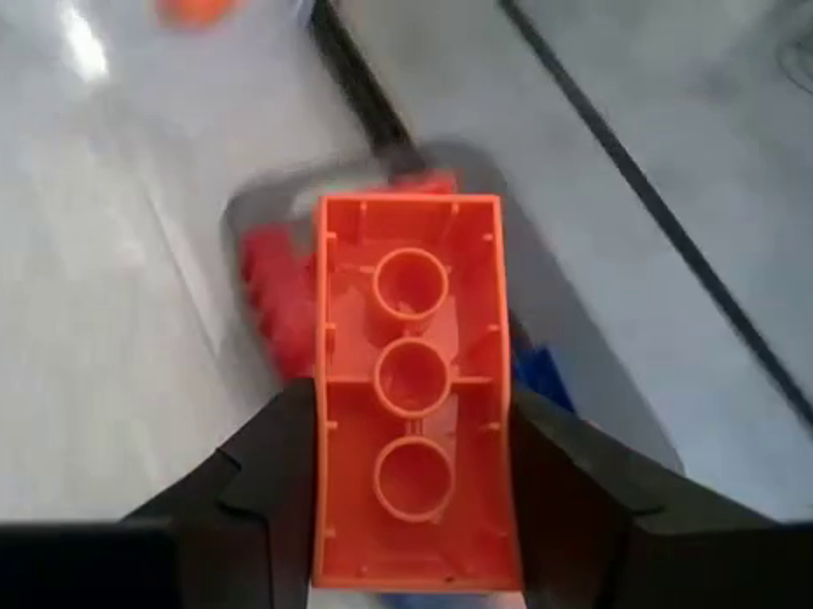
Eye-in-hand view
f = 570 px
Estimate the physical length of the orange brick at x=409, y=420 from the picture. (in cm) 6.5
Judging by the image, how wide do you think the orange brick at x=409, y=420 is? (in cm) 3.1
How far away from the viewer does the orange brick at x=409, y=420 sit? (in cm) 9.3
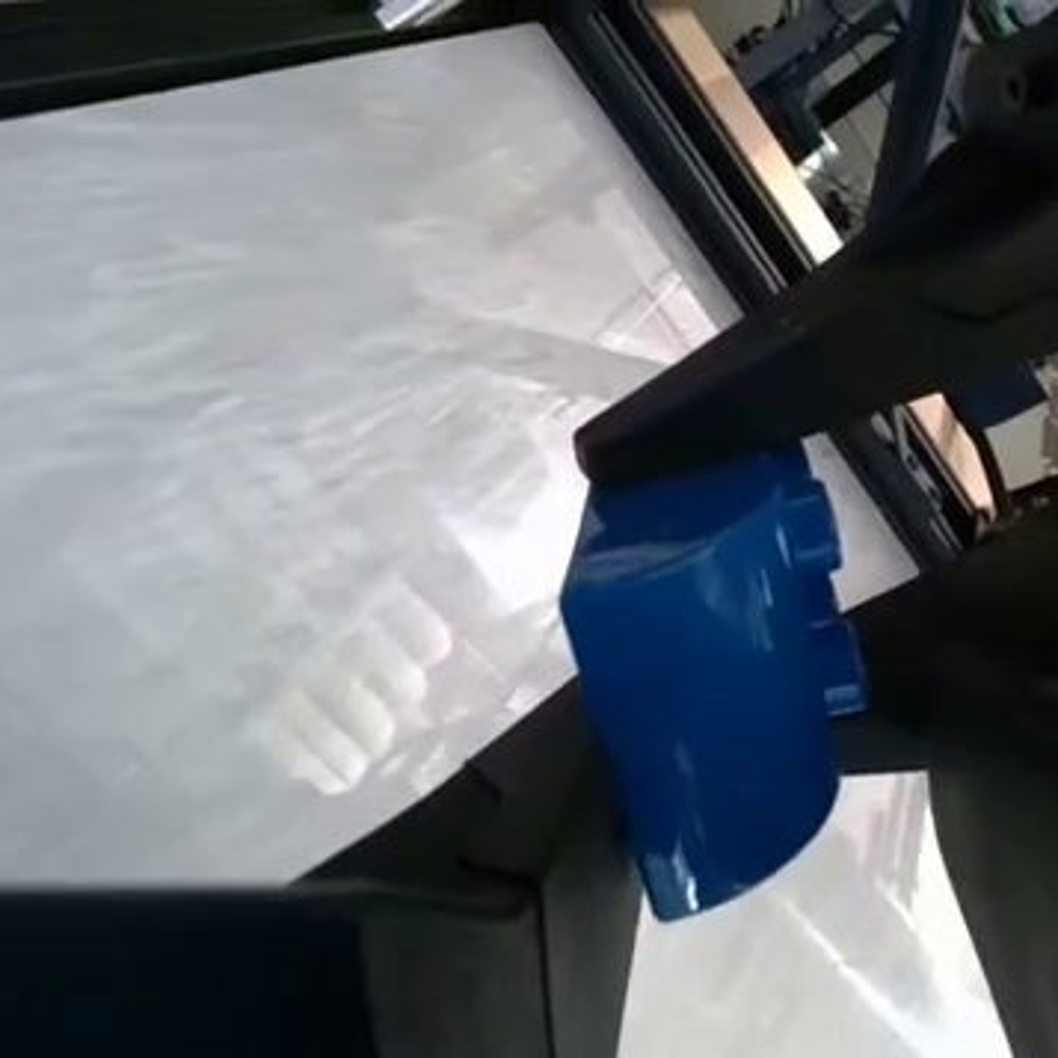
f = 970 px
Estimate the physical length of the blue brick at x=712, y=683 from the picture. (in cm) 4.5
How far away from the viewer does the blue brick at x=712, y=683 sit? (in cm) 9.0
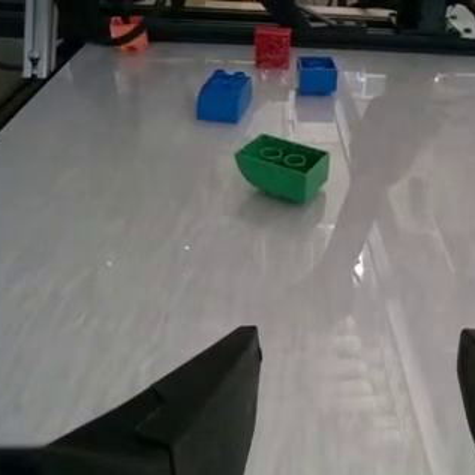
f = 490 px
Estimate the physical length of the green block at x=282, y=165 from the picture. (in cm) 5.5
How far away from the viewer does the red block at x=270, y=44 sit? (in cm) 45.1
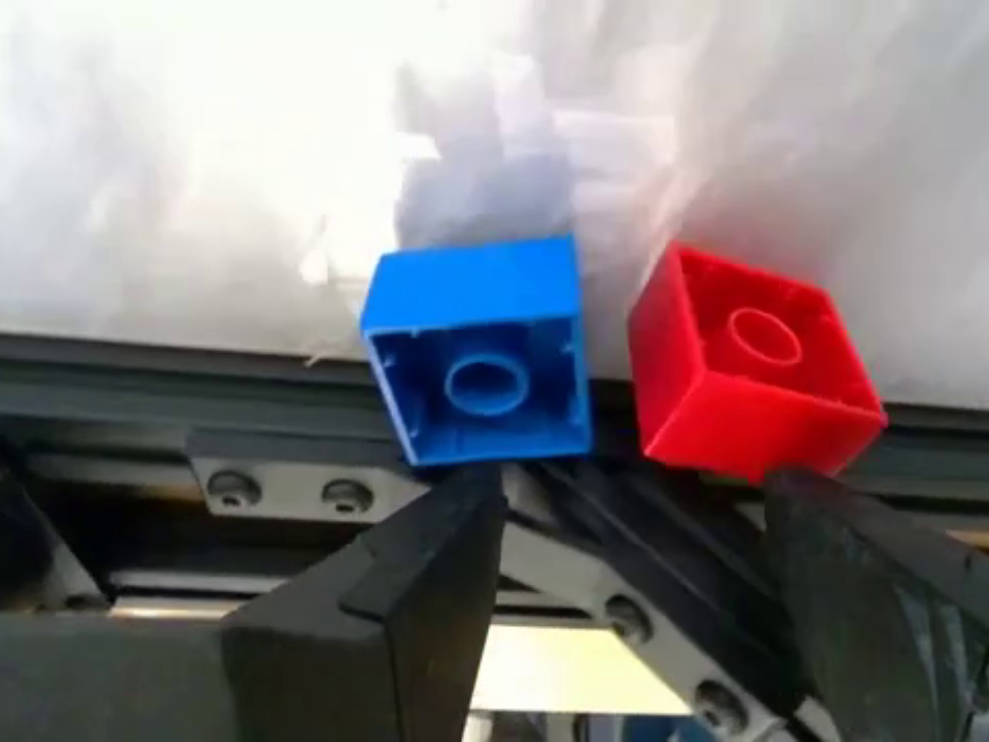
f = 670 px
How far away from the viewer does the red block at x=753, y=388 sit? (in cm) 8.4
